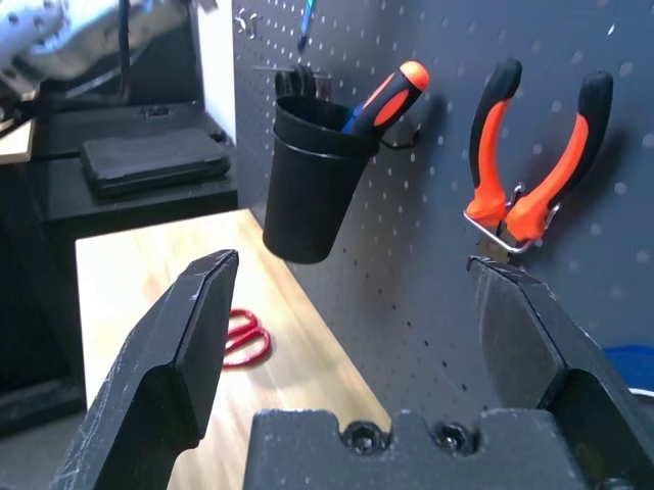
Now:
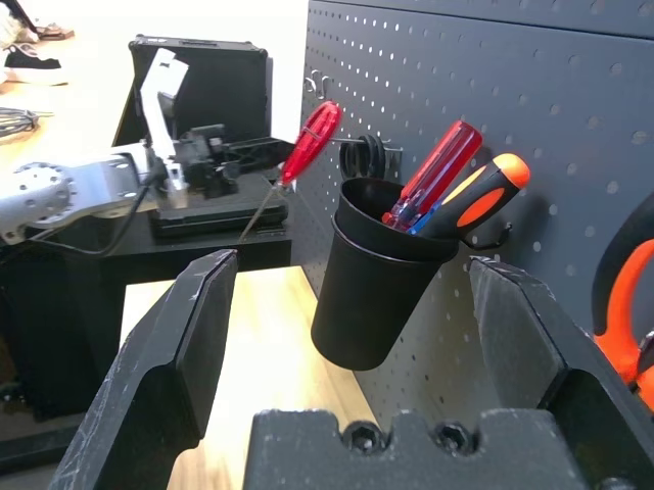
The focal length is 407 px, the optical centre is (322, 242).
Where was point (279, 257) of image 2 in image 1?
[226, 204]
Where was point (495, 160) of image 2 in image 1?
[400, 68]
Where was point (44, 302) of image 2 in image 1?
out of view
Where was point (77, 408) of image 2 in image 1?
[38, 378]
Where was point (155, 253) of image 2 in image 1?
[99, 213]
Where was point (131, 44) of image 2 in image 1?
out of view
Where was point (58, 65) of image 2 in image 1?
out of view
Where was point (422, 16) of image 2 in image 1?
out of view
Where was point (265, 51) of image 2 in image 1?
out of view
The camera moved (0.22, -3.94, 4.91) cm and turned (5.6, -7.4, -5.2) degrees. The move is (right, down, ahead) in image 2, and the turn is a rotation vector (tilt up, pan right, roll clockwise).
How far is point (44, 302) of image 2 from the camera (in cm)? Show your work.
In image 1: out of view, so can't triangulate
Depth by eye ≈ 85.1 cm
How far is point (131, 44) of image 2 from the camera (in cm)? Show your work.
In image 1: out of view, so can't triangulate
Depth by eye ≈ 115.6 cm
